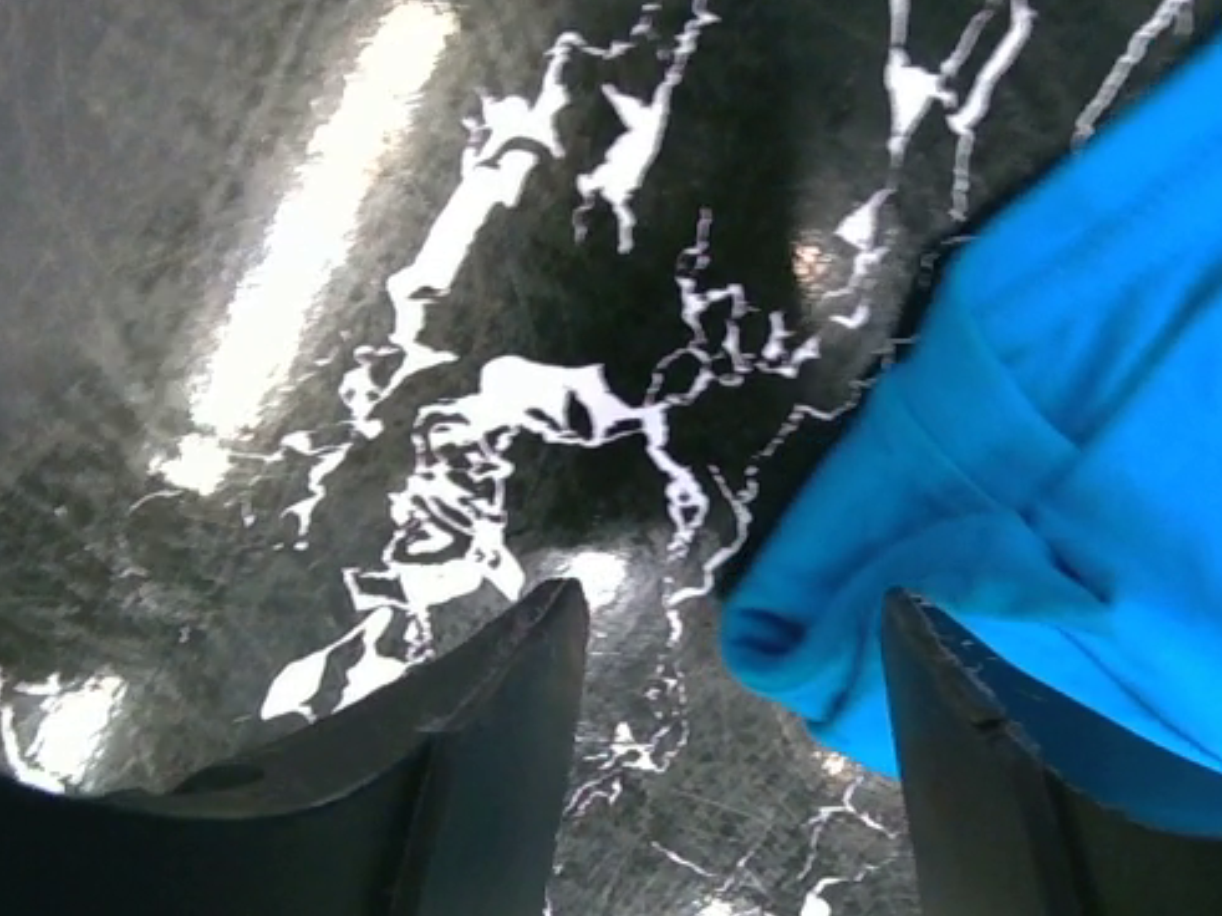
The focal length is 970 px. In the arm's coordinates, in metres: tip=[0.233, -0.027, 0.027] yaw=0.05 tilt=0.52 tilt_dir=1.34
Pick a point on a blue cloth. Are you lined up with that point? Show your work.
Blue cloth: pixel (1198, 446)
Spot straight below the gripper: (716, 564)
Error right in the picture ≈ 0.081 m
Error up in the picture ≈ 0.021 m
Picture right, in the arm's axes = (cos(yaw), sin(yaw)) = (cos(0.05), sin(0.05)) = (0.999, 0.050)
Picture up, in the arm's axes = (-sin(yaw), cos(yaw)) = (-0.050, 0.999)
Move = error right · picture right + error up · picture up = 0.081 · (0.999, 0.050) + 0.021 · (-0.050, 0.999) = (0.080, 0.025) m
Target = tip + move = (0.233, -0.027) + (0.080, 0.025) = (0.313, -0.002) m
Length of the move = √(0.080² + 0.025²) = 0.084 m
Lined up (within 0.02 m)? 0.084 ≥ 0.02, so no
